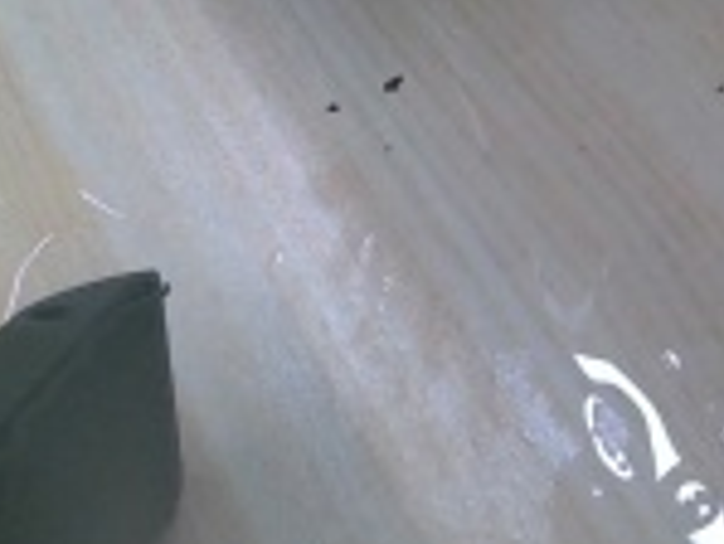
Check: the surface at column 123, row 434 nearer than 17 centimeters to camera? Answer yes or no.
yes
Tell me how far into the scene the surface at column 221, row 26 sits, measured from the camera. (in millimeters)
132 millimeters
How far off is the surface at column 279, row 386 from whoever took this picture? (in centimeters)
10.9 centimeters
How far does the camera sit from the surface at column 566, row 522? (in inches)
3.9 inches
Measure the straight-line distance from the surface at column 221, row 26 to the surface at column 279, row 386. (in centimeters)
4.8 centimeters
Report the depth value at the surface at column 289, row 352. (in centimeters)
11.0 centimeters
